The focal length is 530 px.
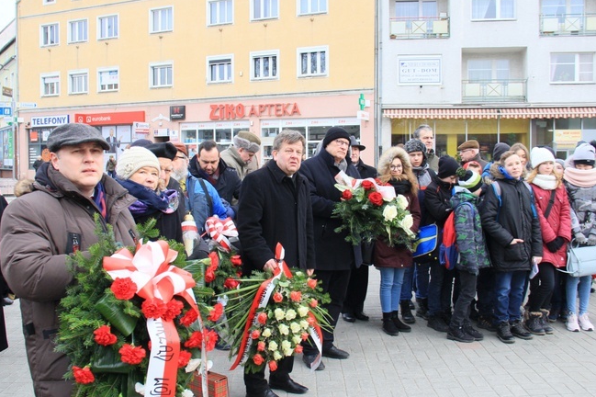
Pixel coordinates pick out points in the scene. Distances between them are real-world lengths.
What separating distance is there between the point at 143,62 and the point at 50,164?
30.2 m

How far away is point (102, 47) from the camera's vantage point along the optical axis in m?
32.0

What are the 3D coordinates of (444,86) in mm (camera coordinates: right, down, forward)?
(7095, -5388, 25957)

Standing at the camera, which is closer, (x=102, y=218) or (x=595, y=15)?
(x=102, y=218)

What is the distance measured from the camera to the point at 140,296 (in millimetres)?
2364

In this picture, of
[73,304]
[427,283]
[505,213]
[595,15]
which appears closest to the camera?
[73,304]

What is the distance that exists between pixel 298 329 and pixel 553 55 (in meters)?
26.5

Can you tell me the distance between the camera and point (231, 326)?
161 inches

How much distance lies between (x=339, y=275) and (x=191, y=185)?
175cm

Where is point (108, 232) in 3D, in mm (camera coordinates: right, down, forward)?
(-875, 155, 2459)

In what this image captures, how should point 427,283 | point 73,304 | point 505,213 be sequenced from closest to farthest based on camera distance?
point 73,304 < point 505,213 < point 427,283

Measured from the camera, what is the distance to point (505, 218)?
19.3ft

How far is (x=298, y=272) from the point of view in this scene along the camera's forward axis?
13.8 feet

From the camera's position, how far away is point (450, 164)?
6.26m

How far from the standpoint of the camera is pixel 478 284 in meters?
6.51

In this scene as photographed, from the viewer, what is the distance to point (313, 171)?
216 inches

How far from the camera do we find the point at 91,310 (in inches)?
90.1

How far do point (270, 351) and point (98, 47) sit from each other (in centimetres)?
3222

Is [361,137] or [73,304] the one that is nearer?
[73,304]

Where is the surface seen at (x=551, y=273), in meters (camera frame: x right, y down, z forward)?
(2.88, 0.85, 6.11)

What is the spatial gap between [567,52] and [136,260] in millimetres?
28182

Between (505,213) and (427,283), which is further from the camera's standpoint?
(427,283)

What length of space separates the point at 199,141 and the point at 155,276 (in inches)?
1114
